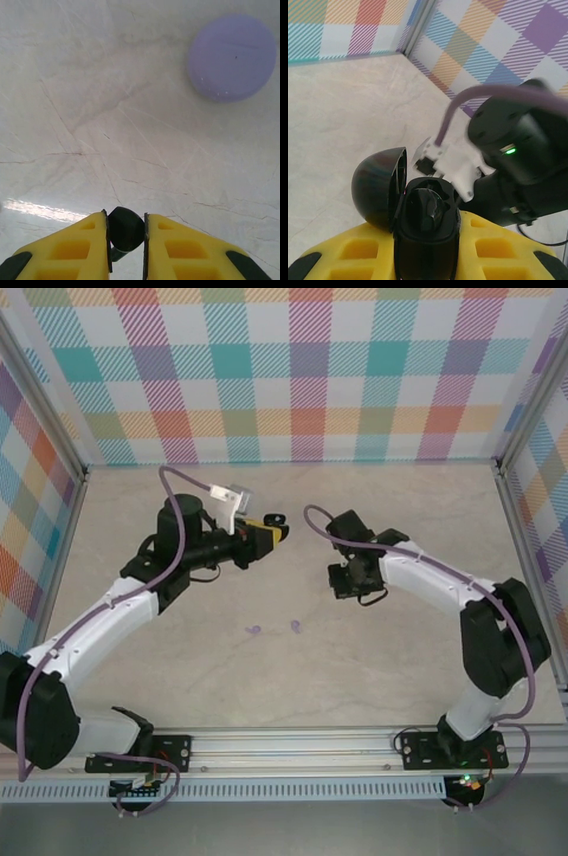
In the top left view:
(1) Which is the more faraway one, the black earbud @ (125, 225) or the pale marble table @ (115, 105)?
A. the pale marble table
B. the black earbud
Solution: A
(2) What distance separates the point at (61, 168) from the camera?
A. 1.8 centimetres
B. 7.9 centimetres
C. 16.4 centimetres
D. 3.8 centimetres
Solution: C
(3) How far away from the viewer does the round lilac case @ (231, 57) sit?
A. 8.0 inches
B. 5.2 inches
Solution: B
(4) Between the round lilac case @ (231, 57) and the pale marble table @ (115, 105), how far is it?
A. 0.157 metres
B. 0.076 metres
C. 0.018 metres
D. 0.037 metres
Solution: B
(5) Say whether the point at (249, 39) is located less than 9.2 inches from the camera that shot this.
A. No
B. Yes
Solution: B
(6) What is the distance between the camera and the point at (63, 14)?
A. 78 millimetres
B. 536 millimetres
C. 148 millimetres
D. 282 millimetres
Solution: C
